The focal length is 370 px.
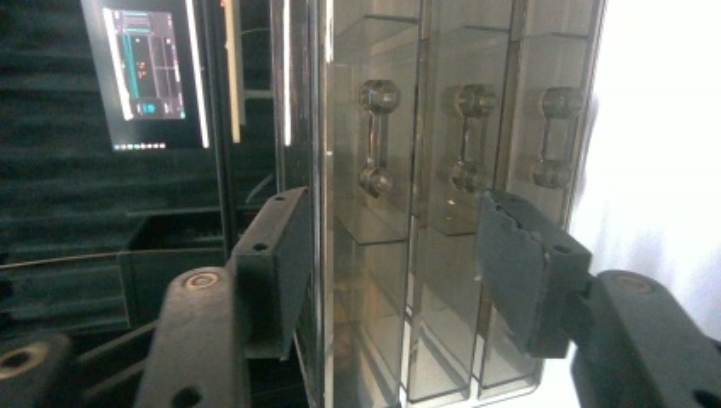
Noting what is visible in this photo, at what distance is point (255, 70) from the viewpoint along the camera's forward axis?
5.144 feet

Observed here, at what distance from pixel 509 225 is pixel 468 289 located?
0.214 ft

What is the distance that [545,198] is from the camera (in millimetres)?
144

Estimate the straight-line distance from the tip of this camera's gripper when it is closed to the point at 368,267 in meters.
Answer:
0.029

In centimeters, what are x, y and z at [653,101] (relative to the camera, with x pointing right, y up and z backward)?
(9.5, 3.3, -11.8)

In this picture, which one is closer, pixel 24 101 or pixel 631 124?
pixel 631 124

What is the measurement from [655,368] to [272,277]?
0.063 metres

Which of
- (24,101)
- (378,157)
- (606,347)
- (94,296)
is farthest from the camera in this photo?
(94,296)

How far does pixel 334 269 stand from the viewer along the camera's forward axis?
115 millimetres

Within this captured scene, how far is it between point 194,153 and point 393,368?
1.717 metres

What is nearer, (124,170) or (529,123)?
(529,123)

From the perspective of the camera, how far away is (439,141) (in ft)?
0.412

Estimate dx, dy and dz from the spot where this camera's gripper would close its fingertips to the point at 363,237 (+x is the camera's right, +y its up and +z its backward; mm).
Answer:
(-9, -9, -16)

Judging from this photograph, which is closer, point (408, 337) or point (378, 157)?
point (378, 157)

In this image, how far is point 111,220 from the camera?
5.553ft

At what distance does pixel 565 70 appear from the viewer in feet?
0.434

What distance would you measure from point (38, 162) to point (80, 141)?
0.651 ft

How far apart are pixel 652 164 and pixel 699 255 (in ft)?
0.102

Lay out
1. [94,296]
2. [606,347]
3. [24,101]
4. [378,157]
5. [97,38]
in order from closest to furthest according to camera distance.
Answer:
1. [606,347]
2. [378,157]
3. [97,38]
4. [24,101]
5. [94,296]

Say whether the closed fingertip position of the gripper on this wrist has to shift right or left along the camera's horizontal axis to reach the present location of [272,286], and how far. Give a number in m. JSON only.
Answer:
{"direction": "left", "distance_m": 0.028}

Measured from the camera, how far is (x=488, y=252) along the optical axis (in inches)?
3.84

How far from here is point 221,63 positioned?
1058 millimetres

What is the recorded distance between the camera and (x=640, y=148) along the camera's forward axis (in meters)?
0.123

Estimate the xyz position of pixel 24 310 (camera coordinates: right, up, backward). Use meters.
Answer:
(-1.609, -0.507, -1.757)

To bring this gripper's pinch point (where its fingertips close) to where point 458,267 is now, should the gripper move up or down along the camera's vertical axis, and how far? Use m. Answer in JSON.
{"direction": "down", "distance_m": 0.022}

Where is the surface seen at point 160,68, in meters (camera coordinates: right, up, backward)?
(-0.763, 0.518, -1.400)

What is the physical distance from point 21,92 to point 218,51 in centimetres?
105.8
